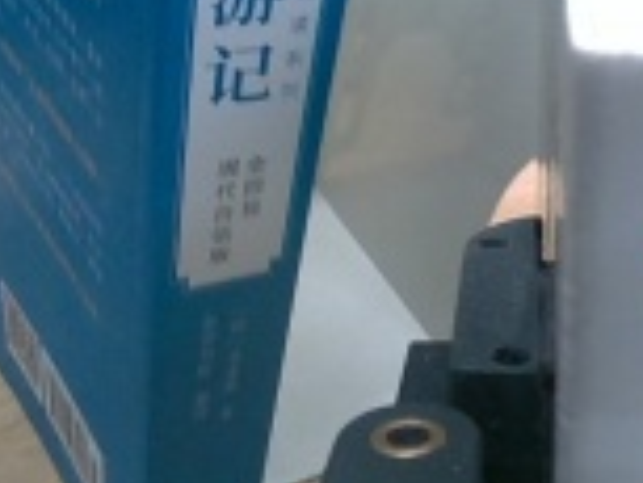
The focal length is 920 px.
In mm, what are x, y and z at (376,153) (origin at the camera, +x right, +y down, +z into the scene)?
(21, -33, 343)

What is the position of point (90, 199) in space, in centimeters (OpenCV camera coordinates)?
(-4.0, -0.8, 17.7)

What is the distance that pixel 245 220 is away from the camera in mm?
161

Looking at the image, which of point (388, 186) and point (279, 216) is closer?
point (279, 216)

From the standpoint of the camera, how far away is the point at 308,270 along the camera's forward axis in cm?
35.0

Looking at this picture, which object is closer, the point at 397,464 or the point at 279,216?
the point at 397,464

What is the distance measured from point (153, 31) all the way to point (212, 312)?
5.6 cm

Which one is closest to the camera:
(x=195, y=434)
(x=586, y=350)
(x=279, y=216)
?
(x=586, y=350)

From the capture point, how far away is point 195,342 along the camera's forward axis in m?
0.17

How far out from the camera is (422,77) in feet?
1.02

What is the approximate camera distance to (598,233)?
0.173ft

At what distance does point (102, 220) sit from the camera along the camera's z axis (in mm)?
174

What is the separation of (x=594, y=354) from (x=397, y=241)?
0.28m

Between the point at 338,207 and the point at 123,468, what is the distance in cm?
18.5

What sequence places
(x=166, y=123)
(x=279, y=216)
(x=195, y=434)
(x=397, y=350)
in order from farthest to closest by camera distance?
(x=397, y=350), (x=195, y=434), (x=279, y=216), (x=166, y=123)

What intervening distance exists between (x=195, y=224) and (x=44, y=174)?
5.6cm

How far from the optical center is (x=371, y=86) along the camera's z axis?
340 mm

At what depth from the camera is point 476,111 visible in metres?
0.29

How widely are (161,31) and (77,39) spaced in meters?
0.03

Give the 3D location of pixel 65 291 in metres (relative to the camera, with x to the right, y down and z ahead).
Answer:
(-0.052, 0.011, 0.209)

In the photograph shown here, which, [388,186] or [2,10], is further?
[388,186]

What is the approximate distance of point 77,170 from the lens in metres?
0.18

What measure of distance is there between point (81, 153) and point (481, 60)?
0.14 m
